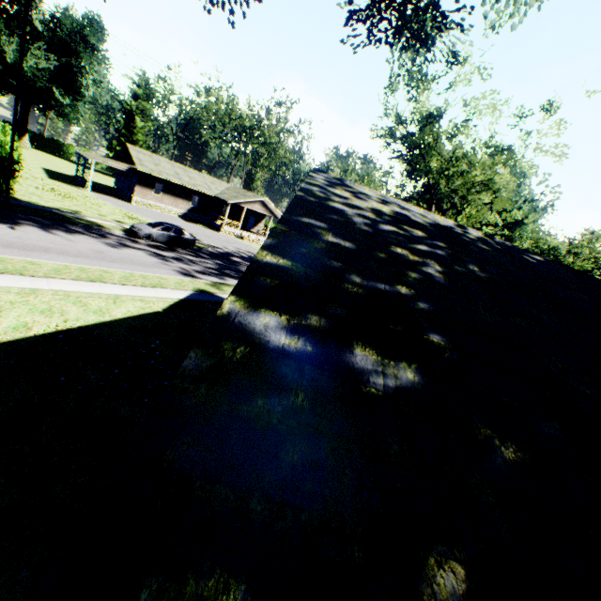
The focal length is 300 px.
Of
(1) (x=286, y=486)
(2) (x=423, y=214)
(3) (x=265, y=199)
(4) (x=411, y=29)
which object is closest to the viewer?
(1) (x=286, y=486)

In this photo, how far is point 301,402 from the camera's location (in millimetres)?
1484

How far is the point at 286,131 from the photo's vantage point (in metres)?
66.9

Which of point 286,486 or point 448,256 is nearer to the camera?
point 286,486

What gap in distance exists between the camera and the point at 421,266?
353cm

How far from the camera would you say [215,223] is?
4306 cm

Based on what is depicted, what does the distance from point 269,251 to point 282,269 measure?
0.27 metres

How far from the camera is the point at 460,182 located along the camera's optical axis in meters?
22.9

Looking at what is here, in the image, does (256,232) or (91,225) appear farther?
(256,232)

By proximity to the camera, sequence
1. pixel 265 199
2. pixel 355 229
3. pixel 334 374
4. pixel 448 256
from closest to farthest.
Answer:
pixel 334 374 → pixel 355 229 → pixel 448 256 → pixel 265 199

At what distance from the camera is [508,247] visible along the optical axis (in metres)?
5.94

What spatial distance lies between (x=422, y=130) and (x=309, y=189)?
22017mm

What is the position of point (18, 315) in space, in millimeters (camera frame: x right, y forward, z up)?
(-8745, 9312, -480)

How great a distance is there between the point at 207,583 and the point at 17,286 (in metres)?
13.9

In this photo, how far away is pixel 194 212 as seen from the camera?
43.2 meters

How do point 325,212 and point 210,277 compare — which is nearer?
point 325,212

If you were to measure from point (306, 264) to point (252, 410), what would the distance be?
155 centimetres

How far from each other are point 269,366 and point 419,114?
83.2ft

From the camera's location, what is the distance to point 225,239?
125ft

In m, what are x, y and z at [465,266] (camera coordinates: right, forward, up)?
(2.24, 4.08, 0.47)

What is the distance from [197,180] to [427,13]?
33641mm

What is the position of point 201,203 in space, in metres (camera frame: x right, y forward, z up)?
(-14.25, 43.22, 13.98)

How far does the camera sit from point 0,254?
40.8ft
